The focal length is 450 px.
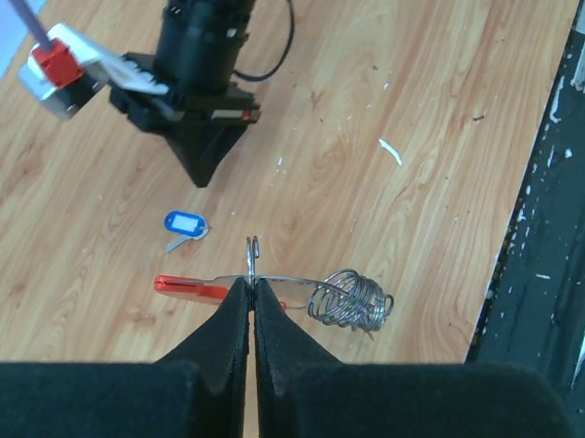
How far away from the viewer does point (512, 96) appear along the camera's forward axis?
40.6 cm

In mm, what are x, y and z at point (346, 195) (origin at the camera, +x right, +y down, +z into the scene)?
(48, -22, 418)

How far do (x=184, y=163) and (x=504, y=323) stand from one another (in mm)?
278

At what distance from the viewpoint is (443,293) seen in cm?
36.6

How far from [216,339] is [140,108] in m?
0.238

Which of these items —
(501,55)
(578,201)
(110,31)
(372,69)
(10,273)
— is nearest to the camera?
(578,201)

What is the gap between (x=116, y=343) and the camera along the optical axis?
431 mm

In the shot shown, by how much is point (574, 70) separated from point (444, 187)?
0.482ft

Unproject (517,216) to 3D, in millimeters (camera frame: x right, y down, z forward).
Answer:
(179, -1, 371)

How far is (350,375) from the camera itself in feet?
0.112

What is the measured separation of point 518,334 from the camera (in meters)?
0.341

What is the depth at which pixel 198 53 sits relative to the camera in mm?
290

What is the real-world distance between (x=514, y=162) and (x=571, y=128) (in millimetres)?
51

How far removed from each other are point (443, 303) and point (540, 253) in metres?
0.082

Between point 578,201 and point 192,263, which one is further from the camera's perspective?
point 192,263

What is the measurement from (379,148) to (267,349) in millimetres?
361

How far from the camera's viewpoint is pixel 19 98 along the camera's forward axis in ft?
1.998

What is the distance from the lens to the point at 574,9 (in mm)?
418

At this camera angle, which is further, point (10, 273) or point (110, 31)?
point (110, 31)

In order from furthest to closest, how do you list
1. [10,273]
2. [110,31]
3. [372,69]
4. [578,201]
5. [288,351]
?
1. [110,31]
2. [10,273]
3. [372,69]
4. [578,201]
5. [288,351]

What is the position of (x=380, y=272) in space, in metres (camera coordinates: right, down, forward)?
(0.073, 0.046, 0.385)

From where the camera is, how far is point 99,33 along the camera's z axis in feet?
1.985

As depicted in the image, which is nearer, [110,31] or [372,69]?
[372,69]
